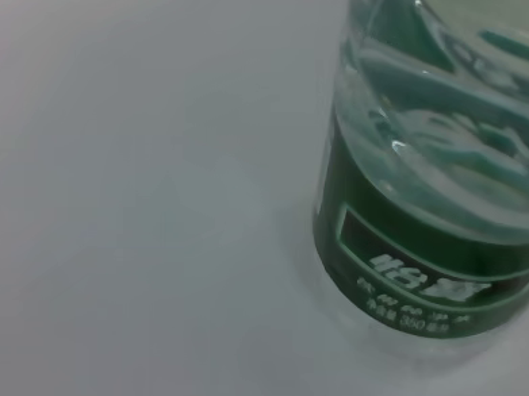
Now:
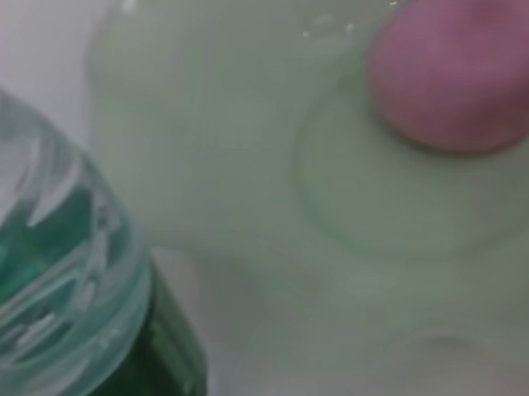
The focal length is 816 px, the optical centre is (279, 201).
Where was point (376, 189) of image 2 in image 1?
out of view
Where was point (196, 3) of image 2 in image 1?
out of view
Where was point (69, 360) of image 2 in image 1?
out of view
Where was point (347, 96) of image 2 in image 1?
out of view
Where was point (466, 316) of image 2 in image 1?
out of view
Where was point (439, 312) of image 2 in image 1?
out of view
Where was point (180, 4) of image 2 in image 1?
out of view
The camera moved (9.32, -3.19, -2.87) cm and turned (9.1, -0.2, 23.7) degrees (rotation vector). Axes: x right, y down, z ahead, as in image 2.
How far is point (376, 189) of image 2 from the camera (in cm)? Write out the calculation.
Same point in image 1: out of view, so can't triangulate
Depth ~ 28.3 cm
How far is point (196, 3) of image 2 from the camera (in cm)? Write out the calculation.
Same point in image 1: out of view, so can't triangulate
Depth ~ 33.5 cm
